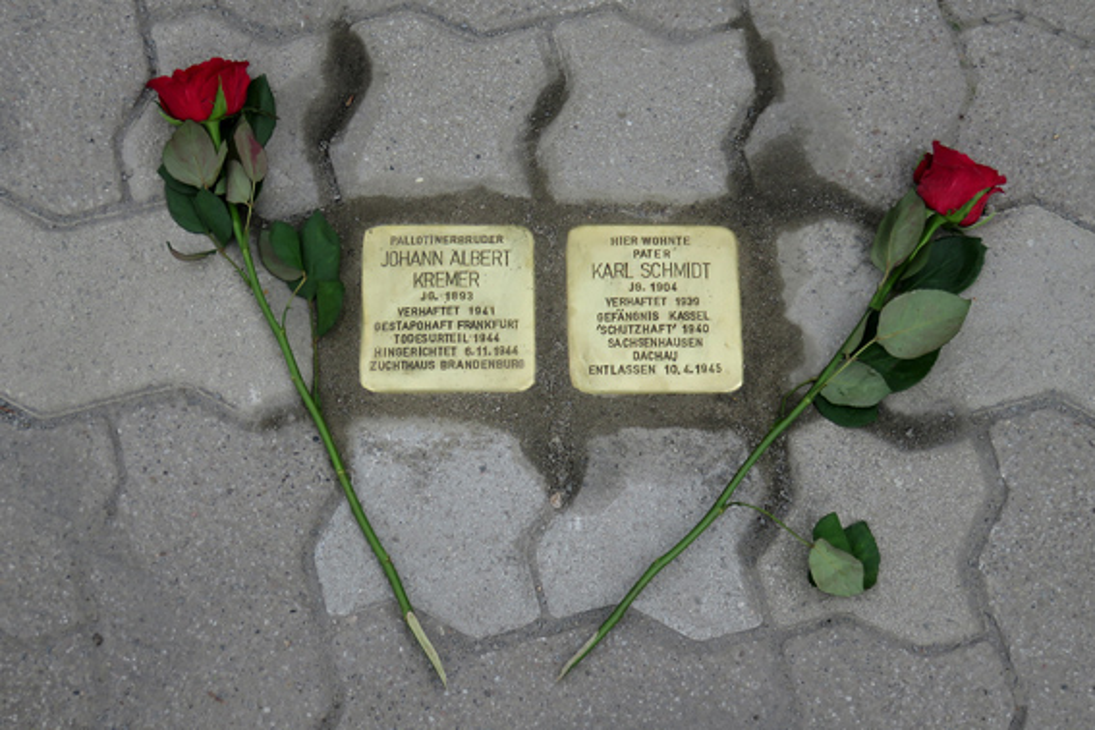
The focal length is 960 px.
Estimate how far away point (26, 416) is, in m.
0.553
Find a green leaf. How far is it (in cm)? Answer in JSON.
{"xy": [920, 321], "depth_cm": 50.9}
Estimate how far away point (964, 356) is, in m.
0.567
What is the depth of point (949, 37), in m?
0.593
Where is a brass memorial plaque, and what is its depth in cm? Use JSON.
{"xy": [653, 309], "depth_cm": 56.2}
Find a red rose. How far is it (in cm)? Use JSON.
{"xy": [201, 89], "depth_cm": 52.2}
